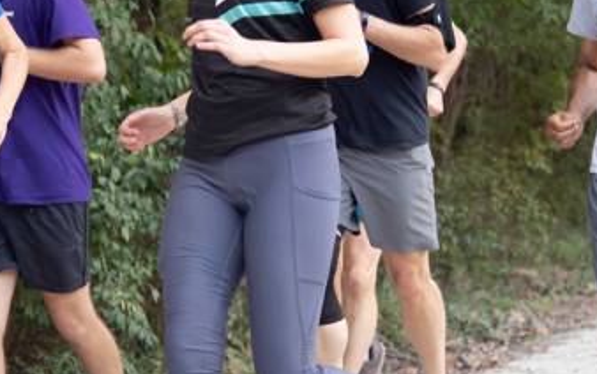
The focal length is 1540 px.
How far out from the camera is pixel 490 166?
54.4 ft

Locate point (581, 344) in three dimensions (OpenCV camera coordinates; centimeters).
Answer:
(195, 109, 1069)

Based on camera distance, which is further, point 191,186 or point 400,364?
point 400,364

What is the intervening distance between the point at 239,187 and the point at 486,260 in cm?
1086

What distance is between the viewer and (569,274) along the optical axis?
1563 centimetres

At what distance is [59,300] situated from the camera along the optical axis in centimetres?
590

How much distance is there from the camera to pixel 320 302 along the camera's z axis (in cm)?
444

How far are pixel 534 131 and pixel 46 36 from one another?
13904 mm

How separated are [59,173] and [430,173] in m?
1.55

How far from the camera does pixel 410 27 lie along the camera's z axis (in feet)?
19.4

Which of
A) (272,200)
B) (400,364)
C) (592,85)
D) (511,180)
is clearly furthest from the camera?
(511,180)

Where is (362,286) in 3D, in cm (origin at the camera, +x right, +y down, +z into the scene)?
(27, 41, 642)

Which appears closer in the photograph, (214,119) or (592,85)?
(214,119)

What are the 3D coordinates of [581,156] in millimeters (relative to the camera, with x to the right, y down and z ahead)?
(3717, -406, 20378)

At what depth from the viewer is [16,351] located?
7.64 m

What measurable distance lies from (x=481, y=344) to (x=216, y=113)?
7.00m

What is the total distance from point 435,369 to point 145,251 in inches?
90.0

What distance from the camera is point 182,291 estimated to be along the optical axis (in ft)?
14.1

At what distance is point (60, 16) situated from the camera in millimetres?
5650

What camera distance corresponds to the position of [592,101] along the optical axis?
5.89m

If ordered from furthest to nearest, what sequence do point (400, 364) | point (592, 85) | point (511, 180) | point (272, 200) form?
point (511, 180), point (400, 364), point (592, 85), point (272, 200)

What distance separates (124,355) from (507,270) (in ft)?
25.1

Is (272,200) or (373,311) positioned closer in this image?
(272,200)
